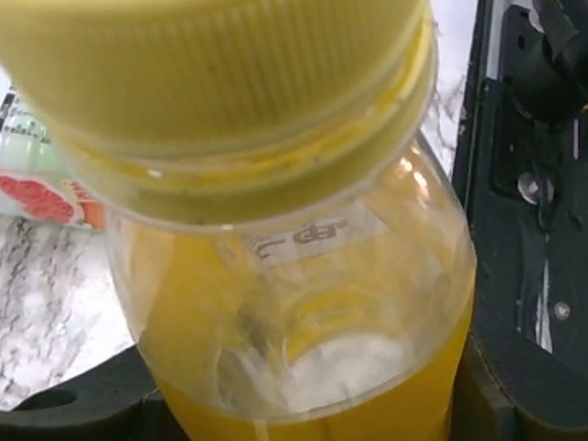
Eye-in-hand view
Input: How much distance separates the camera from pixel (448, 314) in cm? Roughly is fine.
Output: 8 centimeters
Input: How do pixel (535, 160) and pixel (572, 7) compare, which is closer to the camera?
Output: pixel (572, 7)
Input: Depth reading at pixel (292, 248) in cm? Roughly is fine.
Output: 7 centimeters
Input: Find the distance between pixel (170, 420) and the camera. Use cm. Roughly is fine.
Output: 8 centimeters
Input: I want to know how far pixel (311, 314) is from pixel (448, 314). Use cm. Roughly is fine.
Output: 2 centimeters
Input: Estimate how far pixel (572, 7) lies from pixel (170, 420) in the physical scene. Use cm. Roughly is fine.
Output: 41 centimeters
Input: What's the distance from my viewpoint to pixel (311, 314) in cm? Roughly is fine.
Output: 7 centimeters
